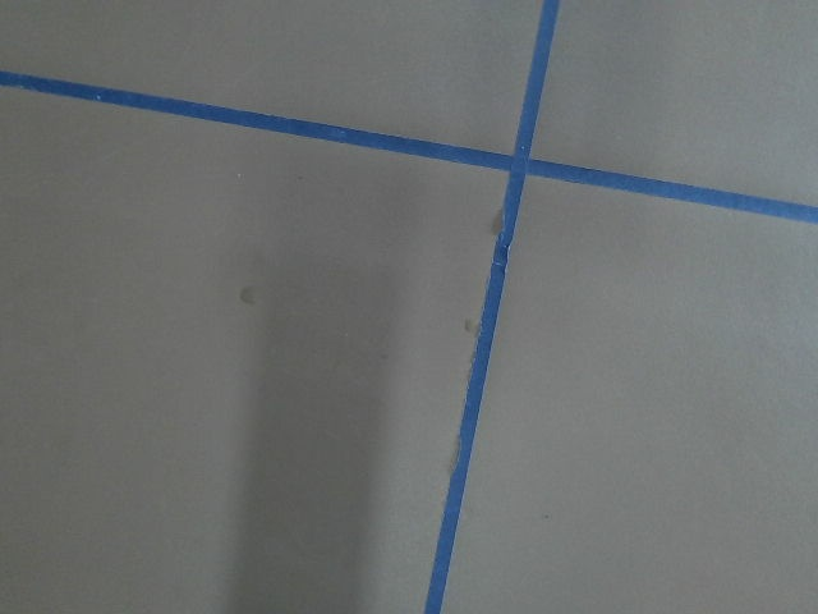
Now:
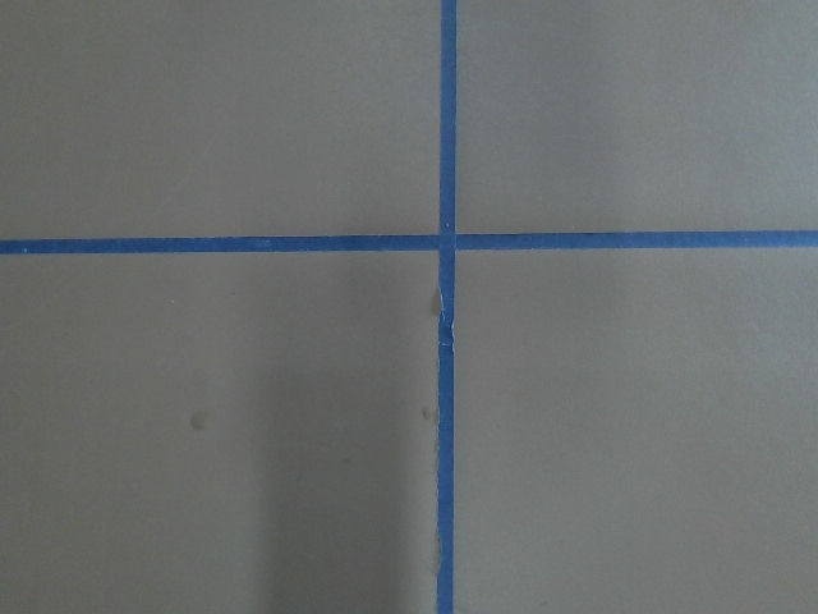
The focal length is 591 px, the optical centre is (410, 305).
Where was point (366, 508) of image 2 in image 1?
[395, 403]
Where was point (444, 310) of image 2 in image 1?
[503, 230]
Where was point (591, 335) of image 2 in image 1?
[640, 280]
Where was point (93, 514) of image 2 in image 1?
[134, 365]
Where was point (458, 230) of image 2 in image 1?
[532, 155]
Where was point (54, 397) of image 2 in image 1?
[110, 247]
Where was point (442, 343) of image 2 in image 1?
[496, 262]
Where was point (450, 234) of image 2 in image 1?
[524, 158]
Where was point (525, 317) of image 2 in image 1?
[581, 252]
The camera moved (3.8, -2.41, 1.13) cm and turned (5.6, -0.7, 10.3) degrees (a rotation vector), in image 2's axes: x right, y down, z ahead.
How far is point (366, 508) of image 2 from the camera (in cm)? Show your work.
Match in image 1: (395, 403)
Lens distortion: small
With the camera's turn undone = (395, 403) rotated by (-5.6, 0.7, -10.3) degrees = (425, 464)
Shift in x = 425 - 366 = 59 px
Pixels from centre = 425 - 410 = 15 px
Depth = (focal length * move right - pixels from centre * move ahead) / shift = (591 * 3.8 - 15 * 1.13) / 59 = (2245.8 - 16.95) / 59 = 2228.85 / 59 = 37.8 cm
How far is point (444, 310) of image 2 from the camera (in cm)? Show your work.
Match in image 1: (503, 230)
Lens distortion: small
With the camera's turn undone = (503, 230) rotated by (-5.6, 0.7, -10.3) degrees = (500, 272)
Shift in x = 500 - 444 = 56 px
Pixels from centre = 500 - 410 = 90 px
Depth = (focal length * move right - pixels from centre * move ahead) / shift = (591 * 3.8 - 90 * 1.13) / 56 = (2245.8 - 101.7) / 56 = 2144.1 / 56 = 38.3 cm
